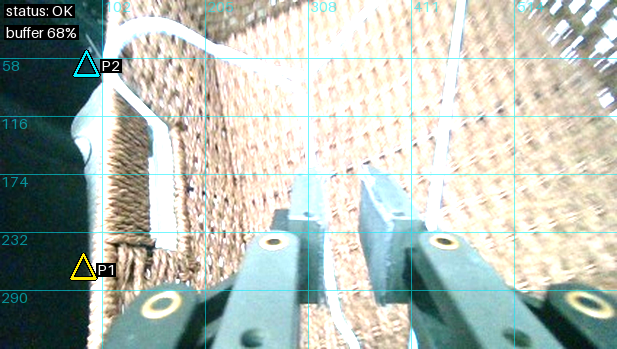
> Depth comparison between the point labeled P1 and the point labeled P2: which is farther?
It's the point labeled P2.
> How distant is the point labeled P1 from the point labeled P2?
It's about 67.7 centimetres.
